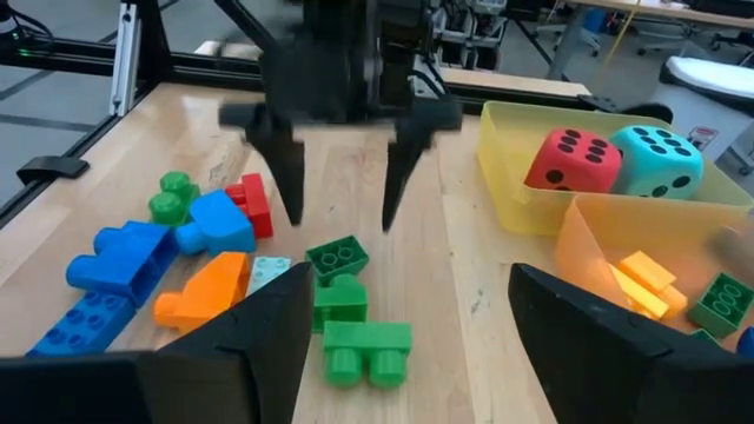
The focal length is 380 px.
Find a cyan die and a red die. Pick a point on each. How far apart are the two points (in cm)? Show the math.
Cyan die: pixel (663, 163), depth ≈ 39.9 cm
Red die: pixel (577, 160), depth ≈ 38.2 cm
Difference in the image plane ≈ 10.1 cm
Depth difference = 39.9 − 38.2 = 1.7 cm
Straight-line distance = √(difference in the image plane² + depth difference²) = √(10.1² + 1.7²) = 10.2 cm
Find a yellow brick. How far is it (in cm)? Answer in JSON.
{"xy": [645, 271], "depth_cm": 34.1}
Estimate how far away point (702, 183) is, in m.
0.42
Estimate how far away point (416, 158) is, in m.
0.27
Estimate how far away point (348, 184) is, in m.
0.45
